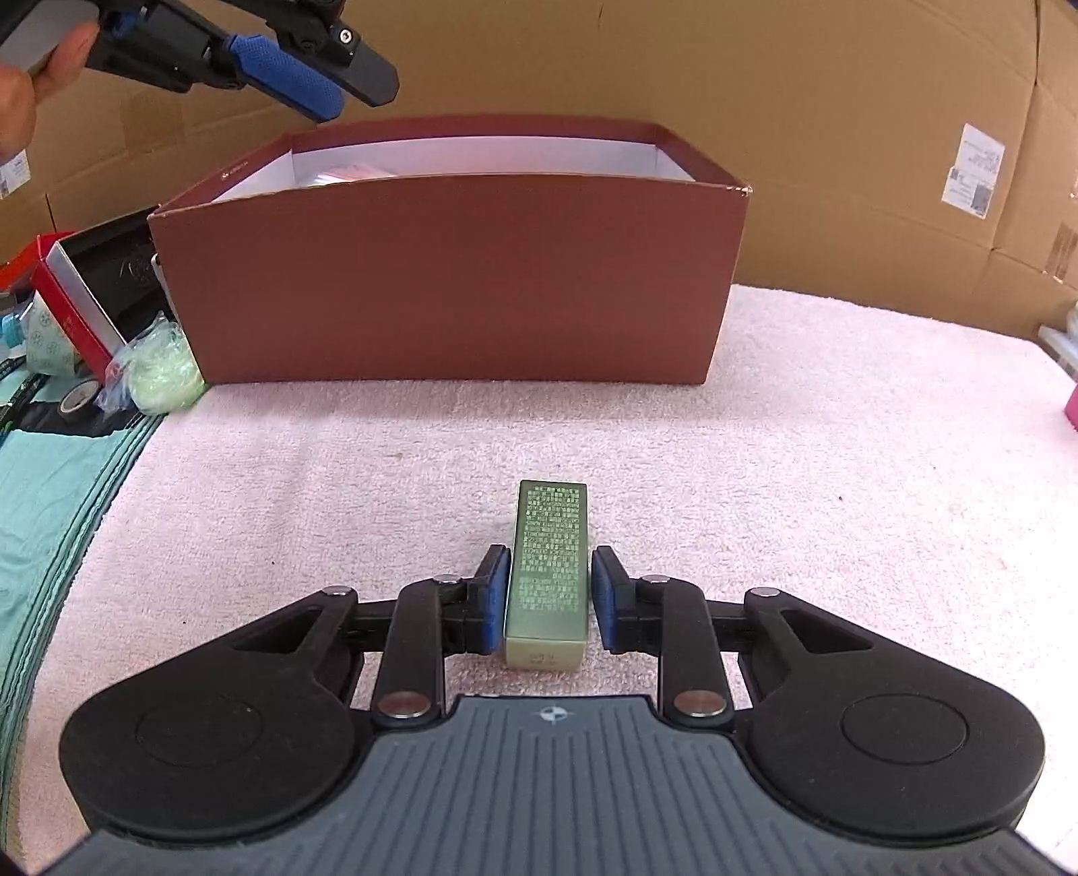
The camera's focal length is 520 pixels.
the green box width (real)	1.9 centimetres
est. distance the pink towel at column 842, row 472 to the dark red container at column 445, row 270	20.2 centimetres
